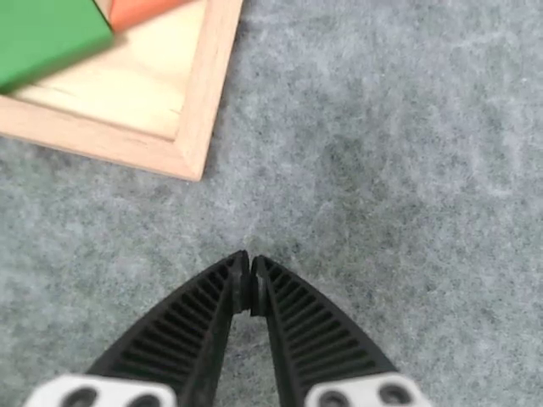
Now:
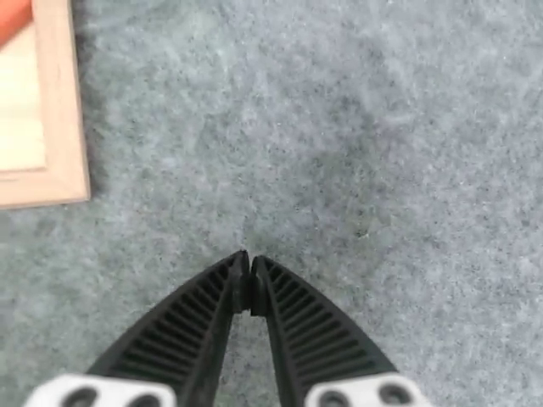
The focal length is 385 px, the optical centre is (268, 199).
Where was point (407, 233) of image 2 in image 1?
[470, 302]
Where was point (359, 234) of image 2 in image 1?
[428, 290]
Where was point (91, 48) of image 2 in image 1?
[253, 39]
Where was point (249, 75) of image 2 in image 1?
[379, 108]
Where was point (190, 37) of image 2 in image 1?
[340, 56]
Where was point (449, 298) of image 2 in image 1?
[486, 375]
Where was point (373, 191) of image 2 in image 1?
[453, 253]
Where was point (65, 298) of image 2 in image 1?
[159, 267]
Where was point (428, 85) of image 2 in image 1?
[530, 168]
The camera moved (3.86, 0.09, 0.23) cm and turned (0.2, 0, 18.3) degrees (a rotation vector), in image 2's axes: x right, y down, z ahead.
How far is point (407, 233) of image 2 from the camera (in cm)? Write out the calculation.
Same point in image 1: (470, 302)
Lens distortion: small
Corrected for the turn = (470, 302) rotated by (-0.2, 0, -18.3) degrees = (492, 235)
Parallax in x = 492 - 407 = 85 px
Pixels from centre = 492 - 268 = 224 px
Depth = (focal length * move right - pixels from centre * move ahead) / parallax = (385 * 3.86 - 224 * 0.23) / 85 = (1486.1 - 51.52) / 85 = 1434.58 / 85 = 16.9 cm
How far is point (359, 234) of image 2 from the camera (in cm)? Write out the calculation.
Same point in image 1: (428, 290)
Lens distortion: small
Corrected for the turn = (428, 290) rotated by (-0.2, 0, -18.3) degrees = (449, 237)
Parallax in x = 449 - 359 = 90 px
Pixels from centre = 449 - 268 = 181 px
Depth = (focal length * move right - pixels from centre * move ahead) / parallax = (385 * 3.86 - 181 * 0.23) / 90 = (1486.1 - 41.63) / 90 = 1444.47 / 90 = 16.0 cm
